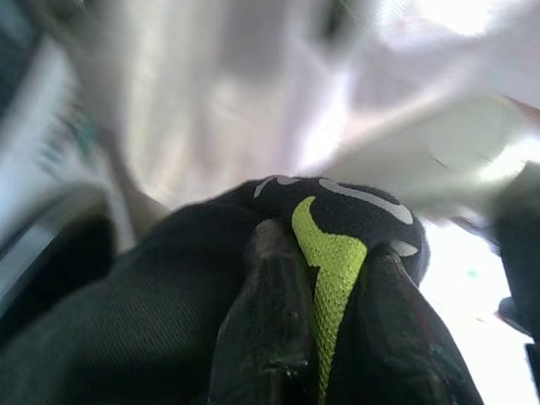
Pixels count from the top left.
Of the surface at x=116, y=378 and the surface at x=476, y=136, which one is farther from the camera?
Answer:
Looks like the surface at x=476, y=136.
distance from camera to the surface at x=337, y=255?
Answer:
The depth is 2.7 inches.
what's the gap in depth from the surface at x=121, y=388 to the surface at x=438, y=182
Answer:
7.0 inches more distance.
